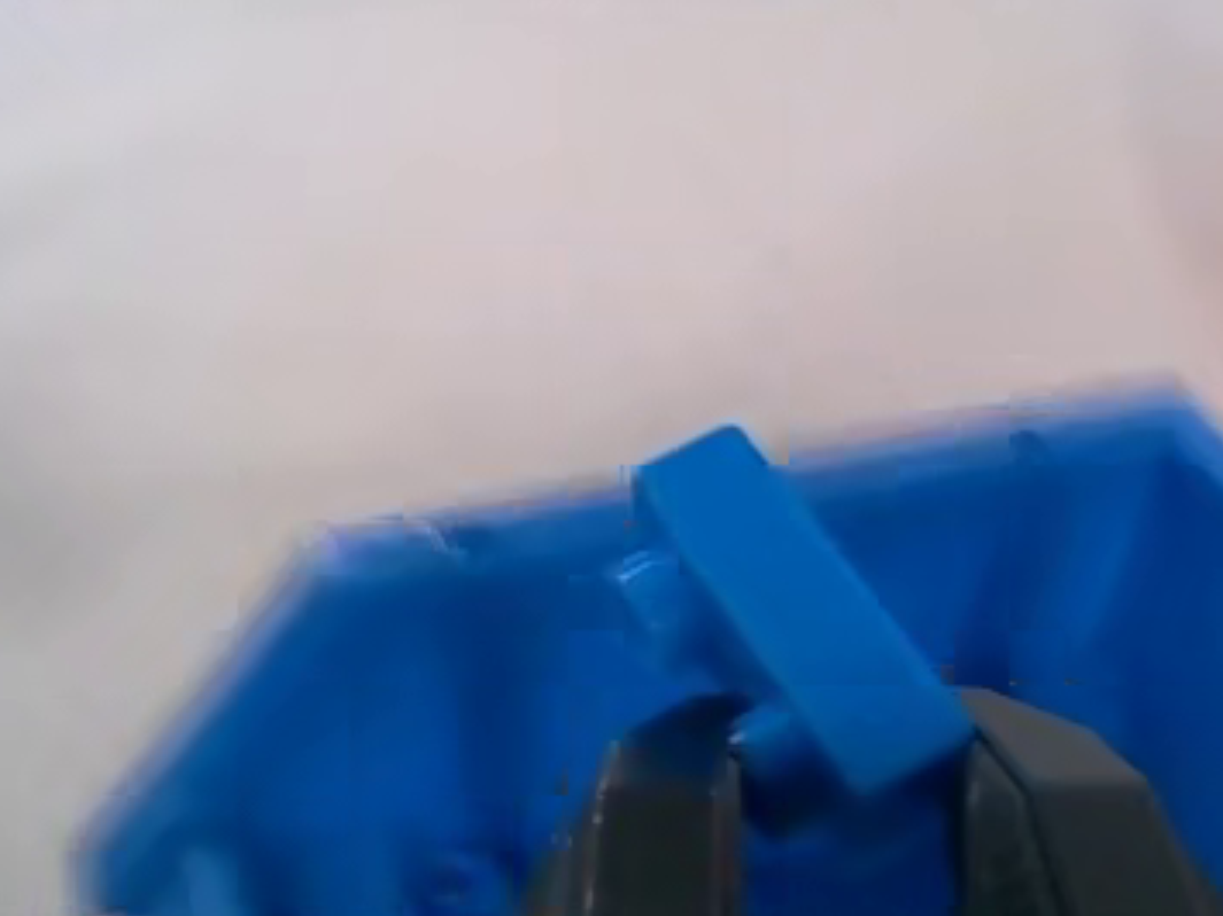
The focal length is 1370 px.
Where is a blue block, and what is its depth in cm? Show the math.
Location: (738, 587)
Edges: (714, 677), (853, 570)
Size in pixels = sqrt((853 - 714)**2 + (677 - 570)**2) = 175 px
True size ~ 1.3 cm
Distance = focal length * true size / size in pixels = 1370 * 1.3 / 175 = 10.2 cm
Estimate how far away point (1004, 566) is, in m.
0.235
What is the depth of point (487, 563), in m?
0.182
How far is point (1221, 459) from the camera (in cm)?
22.9
